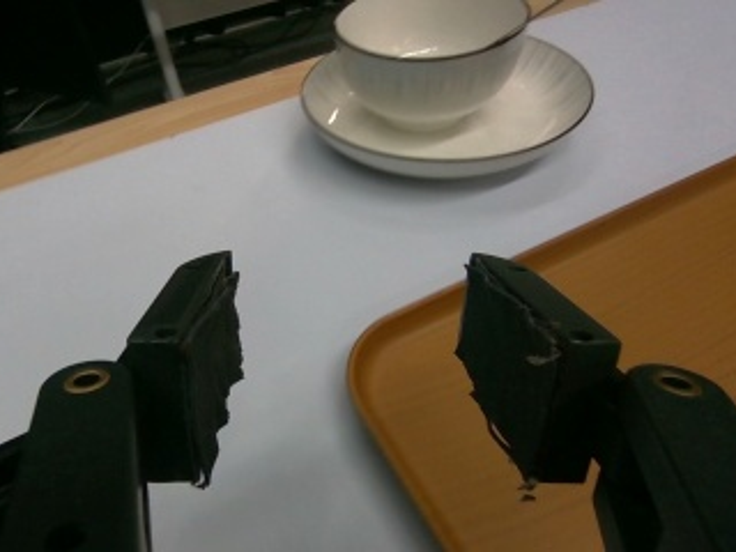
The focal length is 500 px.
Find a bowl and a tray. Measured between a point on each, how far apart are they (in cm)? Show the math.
Bowl: at (461, 31), depth ≈ 33.6 cm
Tray: at (675, 270), depth ≈ 23.8 cm
Gap across the image ≈ 17.8 cm
Depth gap = 33.6 - 23.8 = 9.8 cm
Straight-line distance = √(gap across the image² + depth gap²) = √(17.8² + 9.8²) = 20.3 cm
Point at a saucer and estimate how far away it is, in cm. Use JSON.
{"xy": [509, 132], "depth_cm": 32.2}
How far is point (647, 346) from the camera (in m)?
0.212
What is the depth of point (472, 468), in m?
0.185
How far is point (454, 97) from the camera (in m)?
0.283
